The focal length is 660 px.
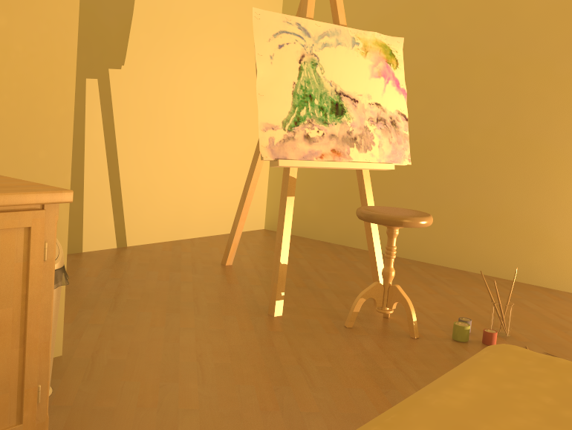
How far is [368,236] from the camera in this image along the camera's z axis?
360 centimetres

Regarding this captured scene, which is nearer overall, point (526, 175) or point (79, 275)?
point (79, 275)

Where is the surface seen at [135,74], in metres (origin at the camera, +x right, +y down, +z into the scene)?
(-0.99, -0.92, 4.25)

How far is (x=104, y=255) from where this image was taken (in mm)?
4099

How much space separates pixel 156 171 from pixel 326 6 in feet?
6.25

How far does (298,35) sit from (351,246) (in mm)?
2268

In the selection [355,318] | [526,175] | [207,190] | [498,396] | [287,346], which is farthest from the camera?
[207,190]

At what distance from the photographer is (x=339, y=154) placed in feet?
11.0

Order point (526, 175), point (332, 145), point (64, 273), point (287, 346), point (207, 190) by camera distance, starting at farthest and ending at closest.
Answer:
1. point (207, 190)
2. point (526, 175)
3. point (332, 145)
4. point (287, 346)
5. point (64, 273)

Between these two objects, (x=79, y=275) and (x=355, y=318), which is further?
(x=79, y=275)

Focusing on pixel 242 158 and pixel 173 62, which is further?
pixel 242 158

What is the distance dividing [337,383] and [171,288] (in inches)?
53.2

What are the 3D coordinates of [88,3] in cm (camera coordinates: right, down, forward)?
(-119, -127, 388)

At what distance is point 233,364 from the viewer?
8.18 feet

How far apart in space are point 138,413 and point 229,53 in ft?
11.3

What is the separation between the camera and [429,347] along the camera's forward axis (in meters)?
2.91

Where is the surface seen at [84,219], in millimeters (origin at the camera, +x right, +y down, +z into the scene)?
(-1269, 26, 4101)

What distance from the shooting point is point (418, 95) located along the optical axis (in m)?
4.74

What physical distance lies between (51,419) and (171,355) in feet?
2.14

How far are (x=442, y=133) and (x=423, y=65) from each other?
0.51 meters

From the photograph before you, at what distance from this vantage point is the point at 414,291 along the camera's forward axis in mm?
3879

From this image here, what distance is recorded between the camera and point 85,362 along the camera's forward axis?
2.37 m

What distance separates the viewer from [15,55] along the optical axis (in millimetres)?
2080
